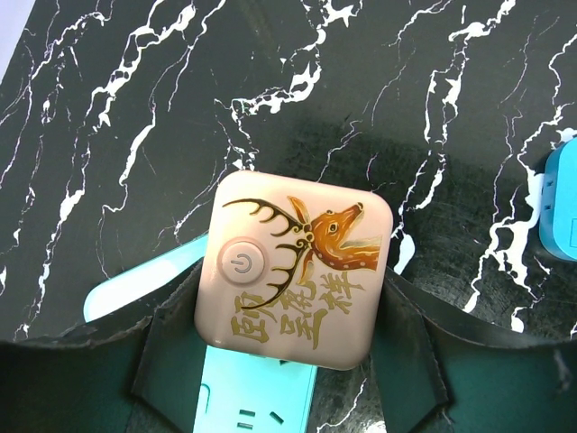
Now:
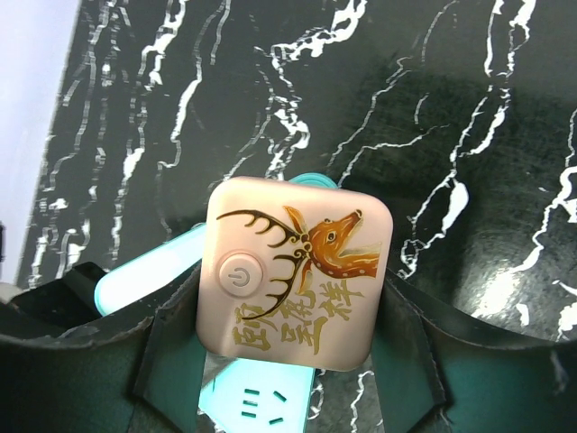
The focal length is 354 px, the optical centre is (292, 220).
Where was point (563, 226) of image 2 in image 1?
[494, 274]
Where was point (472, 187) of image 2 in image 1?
[418, 238]
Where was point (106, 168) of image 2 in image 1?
[36, 210]
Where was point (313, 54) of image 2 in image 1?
[271, 111]
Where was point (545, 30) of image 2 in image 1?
[470, 109]
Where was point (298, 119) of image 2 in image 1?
[256, 170]
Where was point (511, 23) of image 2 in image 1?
[443, 101]
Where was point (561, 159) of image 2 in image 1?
[489, 215]
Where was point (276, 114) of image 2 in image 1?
[234, 163]
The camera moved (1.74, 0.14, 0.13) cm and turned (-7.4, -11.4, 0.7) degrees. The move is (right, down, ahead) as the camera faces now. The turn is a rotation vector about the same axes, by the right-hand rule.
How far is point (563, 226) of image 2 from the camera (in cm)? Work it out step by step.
Match in image 1: (494, 274)
Lens distortion: small
Without the rotation = (494, 274) rotated by (7.4, 11.4, -0.7) degrees = (598, 229)
Disparity in x = 598 − 563 = 35 px
Pixels from centre = 598 − 292 = 306 px
Depth = (focal length × move right − pixels from centre × move ahead) / disparity = (354 × 1.74 − 306 × 0.13) / 35 = (615.96 − 39.78) / 35 = 576.18 / 35 = 16.5 cm
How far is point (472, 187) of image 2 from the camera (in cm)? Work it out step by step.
Match in image 1: (418, 238)
Lens distortion: small
Without the rotation = (418, 238) rotated by (7.4, 11.4, -0.7) degrees = (505, 189)
Disparity in x = 505 − 472 = 33 px
Pixels from centre = 505 − 292 = 213 px
Depth = (focal length × move right − pixels from centre × move ahead) / disparity = (354 × 1.74 − 213 × 0.13) / 33 = (615.96 − 27.69) / 33 = 588.27 / 33 = 17.8 cm
